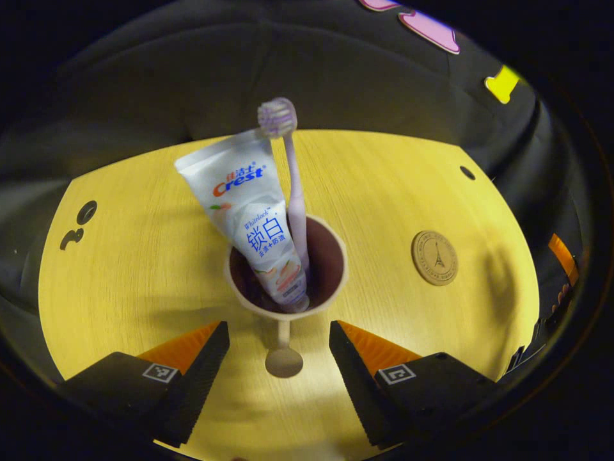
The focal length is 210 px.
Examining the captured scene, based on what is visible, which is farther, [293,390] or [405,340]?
[405,340]

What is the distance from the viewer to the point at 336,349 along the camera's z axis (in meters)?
0.120

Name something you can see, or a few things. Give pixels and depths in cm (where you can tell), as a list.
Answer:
- toothpaste (250, 218): 10.4 cm
- toothbrush (296, 194)
- desktop (142, 269): 18.2 cm
- coaster (434, 257): 25.3 cm
- cup (328, 266)

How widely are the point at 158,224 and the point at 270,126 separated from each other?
23.0 centimetres

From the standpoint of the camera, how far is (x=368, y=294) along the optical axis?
0.215m

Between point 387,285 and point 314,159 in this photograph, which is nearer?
point 387,285

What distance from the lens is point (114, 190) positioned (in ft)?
0.749

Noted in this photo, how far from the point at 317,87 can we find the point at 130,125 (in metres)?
0.299

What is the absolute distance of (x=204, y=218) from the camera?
0.767 ft

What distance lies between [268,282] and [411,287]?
0.191 metres

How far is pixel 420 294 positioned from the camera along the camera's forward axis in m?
0.223

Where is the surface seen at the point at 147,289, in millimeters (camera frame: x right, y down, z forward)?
(-180, 76, 172)

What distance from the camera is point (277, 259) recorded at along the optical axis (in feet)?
0.412

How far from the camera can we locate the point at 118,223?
203mm

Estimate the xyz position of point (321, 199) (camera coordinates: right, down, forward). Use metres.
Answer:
(0.020, -0.048, 0.276)

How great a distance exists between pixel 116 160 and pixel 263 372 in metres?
0.458

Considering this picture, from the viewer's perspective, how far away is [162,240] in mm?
207

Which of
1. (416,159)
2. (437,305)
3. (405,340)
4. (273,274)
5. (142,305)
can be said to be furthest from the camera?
(416,159)
